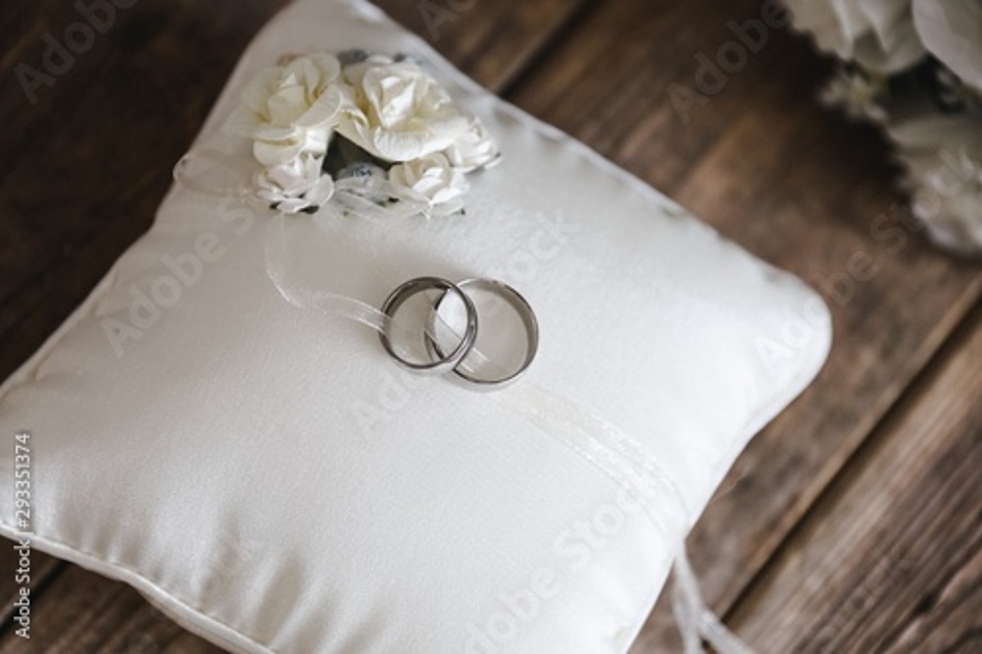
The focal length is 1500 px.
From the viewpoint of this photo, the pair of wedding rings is twenty-nine centimetres away.
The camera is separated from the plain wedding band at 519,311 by thirty centimetres.
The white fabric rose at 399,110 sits thirty centimetres from the camera.
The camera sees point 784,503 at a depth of thirty-six centimetres.
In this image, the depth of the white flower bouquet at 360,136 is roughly twenty-nine centimetres.
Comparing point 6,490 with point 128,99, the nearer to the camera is point 6,490.
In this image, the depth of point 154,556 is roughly thirty centimetres.
